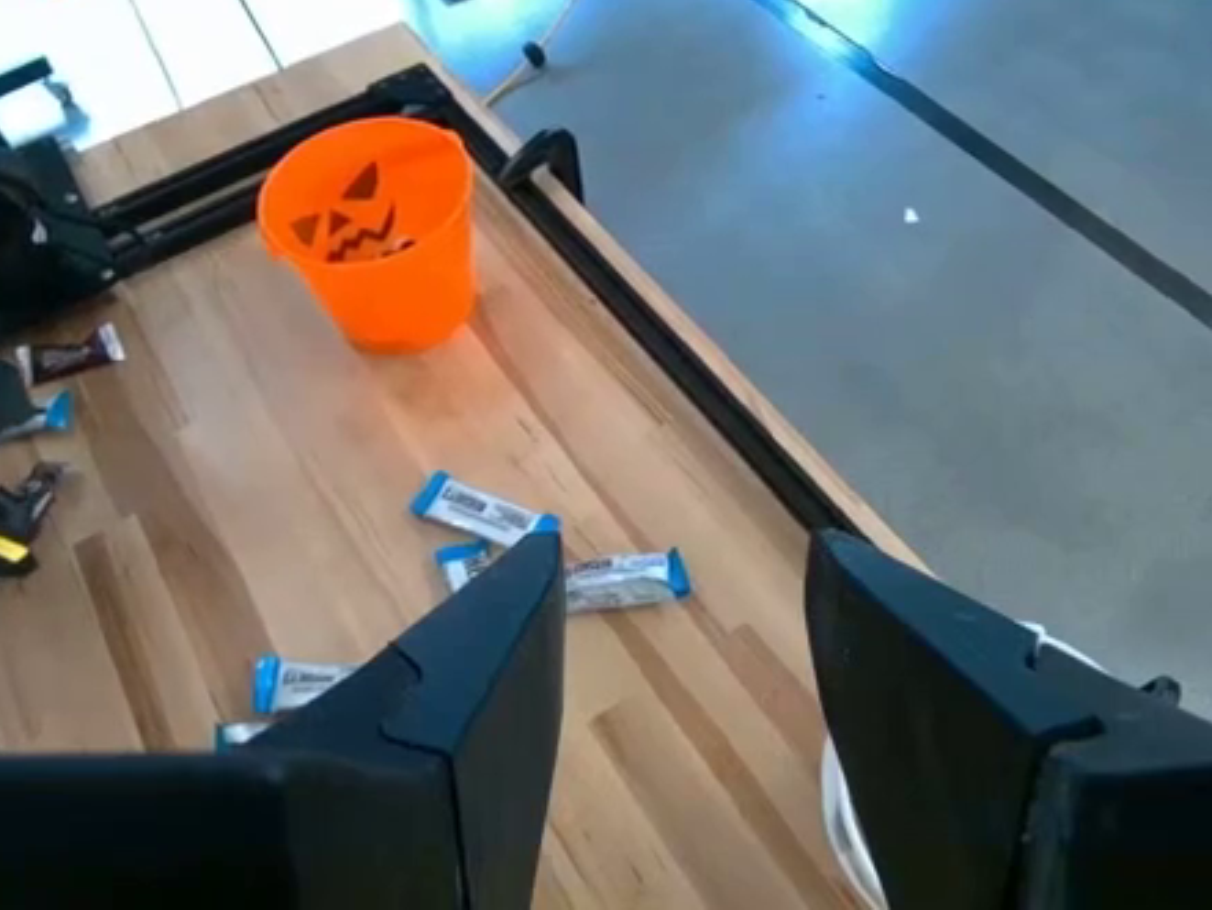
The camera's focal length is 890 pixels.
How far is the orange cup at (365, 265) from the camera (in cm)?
65.7
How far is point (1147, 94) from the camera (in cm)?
212.7
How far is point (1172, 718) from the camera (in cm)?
6.3
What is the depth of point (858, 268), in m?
1.861
